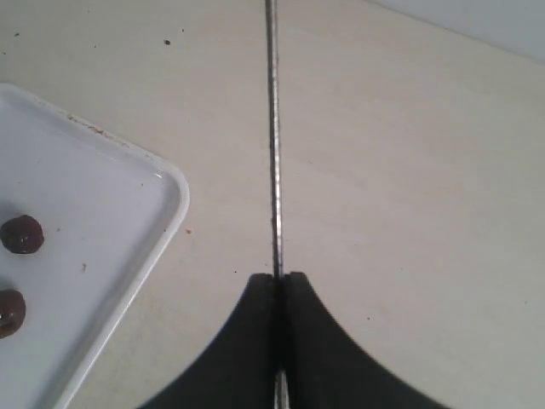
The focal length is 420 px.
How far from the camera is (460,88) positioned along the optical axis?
0.328 meters

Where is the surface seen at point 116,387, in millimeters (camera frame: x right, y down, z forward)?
(-92, 119, 252)

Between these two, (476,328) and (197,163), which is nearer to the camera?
(476,328)

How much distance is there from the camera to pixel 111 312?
10.33 inches

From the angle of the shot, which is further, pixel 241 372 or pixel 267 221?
pixel 267 221

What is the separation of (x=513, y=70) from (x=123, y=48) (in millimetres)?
311

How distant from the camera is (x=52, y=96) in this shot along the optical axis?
32.6 cm

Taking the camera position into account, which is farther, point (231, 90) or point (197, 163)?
point (231, 90)

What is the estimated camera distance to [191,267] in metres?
0.278

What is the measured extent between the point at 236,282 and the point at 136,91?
0.168 m

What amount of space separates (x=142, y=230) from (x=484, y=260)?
0.228m

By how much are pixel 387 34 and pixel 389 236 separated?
0.172 m

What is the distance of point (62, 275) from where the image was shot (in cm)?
27.4

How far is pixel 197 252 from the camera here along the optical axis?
0.923 feet

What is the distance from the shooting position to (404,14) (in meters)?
0.356

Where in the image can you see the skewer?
(272, 154)

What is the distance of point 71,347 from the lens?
0.850 ft

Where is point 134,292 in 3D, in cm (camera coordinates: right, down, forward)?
(-8.5, 6.6, 26.3)
